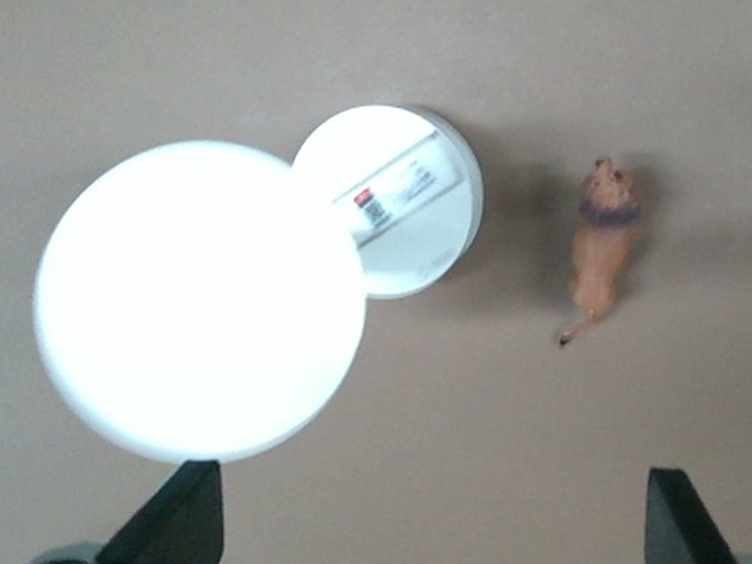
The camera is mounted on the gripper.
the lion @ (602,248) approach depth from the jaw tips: 235 millimetres
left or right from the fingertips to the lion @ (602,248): right
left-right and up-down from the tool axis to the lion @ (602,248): right by 76 millimetres and up by 34 millimetres
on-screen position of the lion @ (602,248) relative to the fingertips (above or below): above
